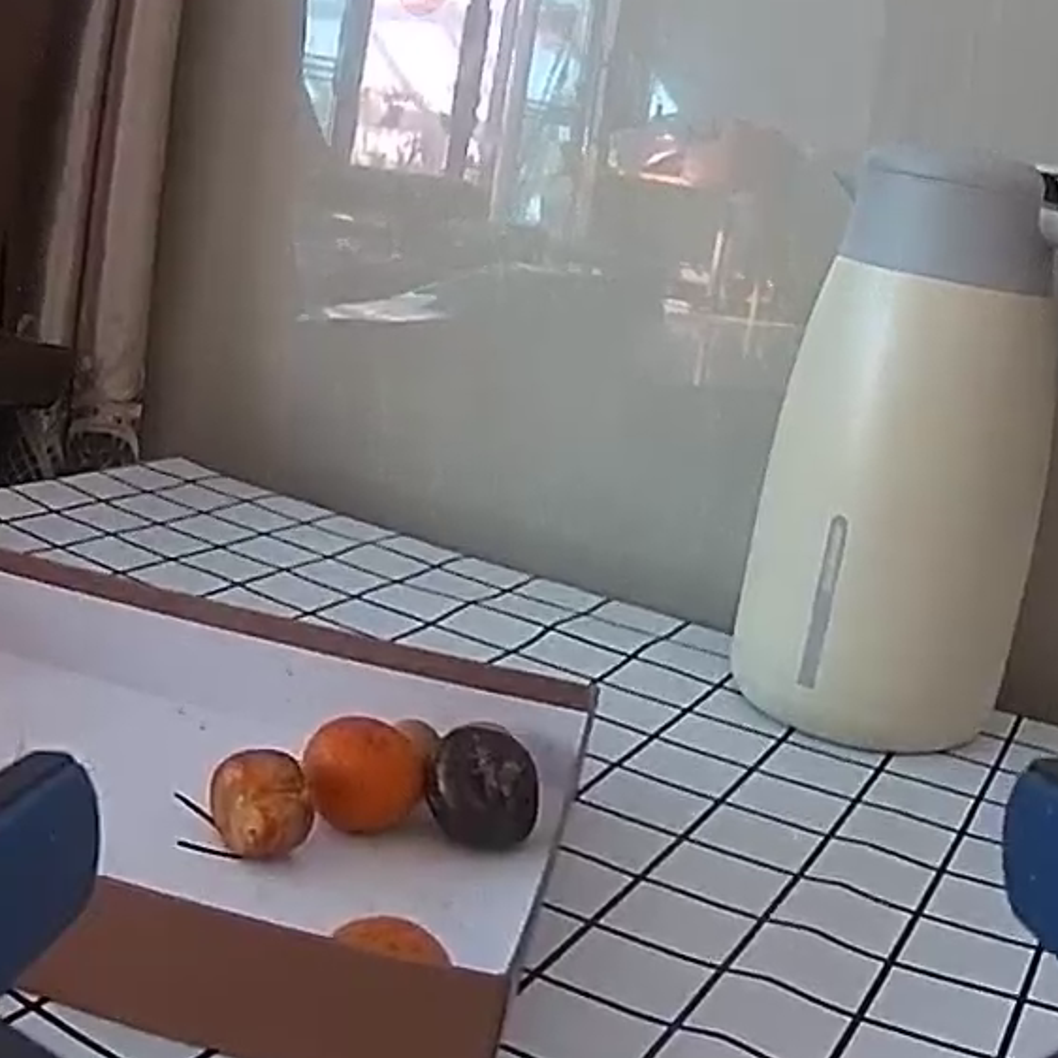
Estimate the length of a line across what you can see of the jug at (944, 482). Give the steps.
Physical size ≈ 26.8 cm
Edges: (869, 747), (1035, 166)
Size in pixels = sqrt((1035 - 869)^2 + (747 - 166)^2) = 604 px
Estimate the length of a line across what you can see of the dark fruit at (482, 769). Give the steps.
Physical size ≈ 4.4 cm
Edges: (482, 723), (482, 849)
Size in pixels = 849 - 723 = 126 px
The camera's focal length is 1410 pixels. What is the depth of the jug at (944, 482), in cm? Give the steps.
Depth = focal length * physical size / size in pixels = 1410 * 26.8 / 604 = 62.6 cm
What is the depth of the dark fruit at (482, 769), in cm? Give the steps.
Depth = focal length * physical size / size in pixels = 1410 * 4.4 / 126 = 49.2 cm
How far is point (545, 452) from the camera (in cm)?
84.1
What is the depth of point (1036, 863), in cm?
12.3
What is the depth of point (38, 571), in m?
0.551
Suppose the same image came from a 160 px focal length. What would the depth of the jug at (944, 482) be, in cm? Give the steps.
Depth = focal length * physical size / size in pixels = 160 * 26.8 / 604 = 7.1 cm
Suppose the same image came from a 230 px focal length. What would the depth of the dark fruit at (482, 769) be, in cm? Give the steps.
Depth = focal length * physical size / size in pixels = 230 * 4.4 / 126 = 8.0 cm
